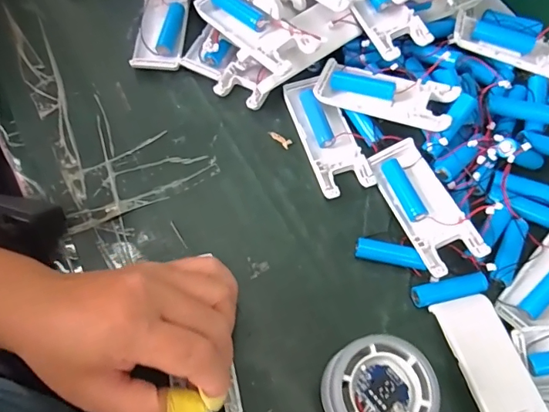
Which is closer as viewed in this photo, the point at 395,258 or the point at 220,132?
the point at 395,258

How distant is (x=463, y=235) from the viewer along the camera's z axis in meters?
0.31

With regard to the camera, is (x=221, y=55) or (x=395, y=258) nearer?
(x=395, y=258)

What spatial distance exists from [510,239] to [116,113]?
31.7 cm

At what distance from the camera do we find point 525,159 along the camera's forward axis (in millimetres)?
351

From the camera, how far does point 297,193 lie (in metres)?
0.35

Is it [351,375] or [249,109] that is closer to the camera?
[351,375]

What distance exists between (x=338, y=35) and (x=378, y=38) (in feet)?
0.11

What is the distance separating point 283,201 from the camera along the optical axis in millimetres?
346

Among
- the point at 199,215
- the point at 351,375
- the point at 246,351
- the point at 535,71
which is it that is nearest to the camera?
the point at 351,375

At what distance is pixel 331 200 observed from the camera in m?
0.35

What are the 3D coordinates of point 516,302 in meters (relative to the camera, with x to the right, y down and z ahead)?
(0.167, 0.067, 0.316)

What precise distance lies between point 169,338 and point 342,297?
0.454 ft

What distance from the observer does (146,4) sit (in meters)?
0.40

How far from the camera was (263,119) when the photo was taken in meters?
0.38

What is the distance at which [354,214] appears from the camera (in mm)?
343

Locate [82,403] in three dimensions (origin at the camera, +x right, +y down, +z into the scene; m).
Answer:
(-0.098, 0.100, 0.233)

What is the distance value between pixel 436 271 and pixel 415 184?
0.07 meters

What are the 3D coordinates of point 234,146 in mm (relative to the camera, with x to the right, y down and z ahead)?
(-32, -48, 366)

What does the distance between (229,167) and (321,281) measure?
0.372 feet

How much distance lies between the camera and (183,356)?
0.23 meters

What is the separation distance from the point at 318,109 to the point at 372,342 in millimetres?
195

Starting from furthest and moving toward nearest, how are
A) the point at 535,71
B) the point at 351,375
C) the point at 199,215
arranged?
the point at 535,71, the point at 199,215, the point at 351,375
